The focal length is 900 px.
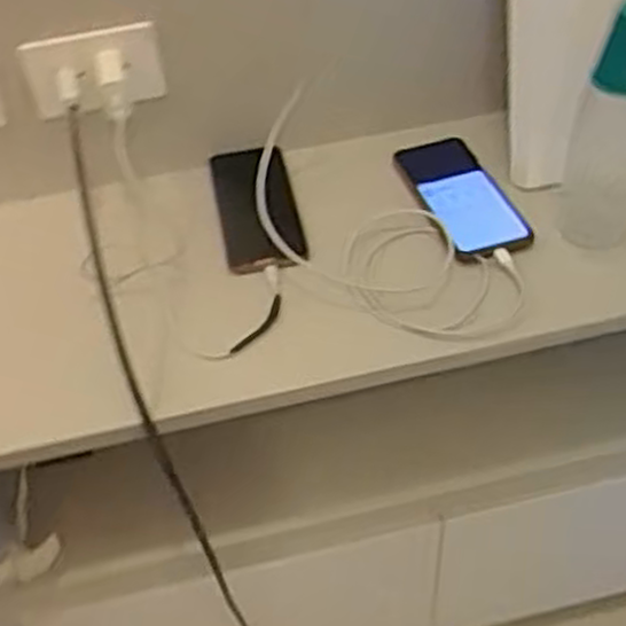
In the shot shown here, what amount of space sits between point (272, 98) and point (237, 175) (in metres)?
0.228

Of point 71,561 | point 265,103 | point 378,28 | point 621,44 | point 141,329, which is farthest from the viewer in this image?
point 265,103

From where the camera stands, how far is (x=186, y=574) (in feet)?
2.996

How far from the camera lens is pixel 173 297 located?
811mm

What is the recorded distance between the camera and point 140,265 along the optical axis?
0.838 m

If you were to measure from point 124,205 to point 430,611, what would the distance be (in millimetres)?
645

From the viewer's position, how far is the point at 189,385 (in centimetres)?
74.3

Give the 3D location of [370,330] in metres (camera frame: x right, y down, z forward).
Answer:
(0.049, 0.015, 0.773)

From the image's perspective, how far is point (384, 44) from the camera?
102.3cm

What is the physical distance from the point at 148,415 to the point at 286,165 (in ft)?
1.055

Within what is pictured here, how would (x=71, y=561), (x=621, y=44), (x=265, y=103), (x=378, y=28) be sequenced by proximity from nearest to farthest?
(x=621, y=44)
(x=71, y=561)
(x=378, y=28)
(x=265, y=103)

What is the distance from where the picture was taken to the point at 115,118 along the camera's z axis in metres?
0.799

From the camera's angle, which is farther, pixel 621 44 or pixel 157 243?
pixel 157 243

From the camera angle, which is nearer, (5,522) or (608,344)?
(5,522)

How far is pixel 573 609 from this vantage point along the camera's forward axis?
118.9cm

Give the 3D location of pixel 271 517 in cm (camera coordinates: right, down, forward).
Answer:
(-4.1, 19.9, 89.2)

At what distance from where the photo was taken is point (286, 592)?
43.95 inches

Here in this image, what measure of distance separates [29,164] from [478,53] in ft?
1.676

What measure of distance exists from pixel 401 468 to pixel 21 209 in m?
0.463

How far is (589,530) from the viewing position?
112.5 cm

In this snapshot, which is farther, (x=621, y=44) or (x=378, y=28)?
(x=378, y=28)

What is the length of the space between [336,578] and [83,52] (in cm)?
69.7

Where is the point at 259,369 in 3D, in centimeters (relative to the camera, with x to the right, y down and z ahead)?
(-4.4, 4.7, 75.2)
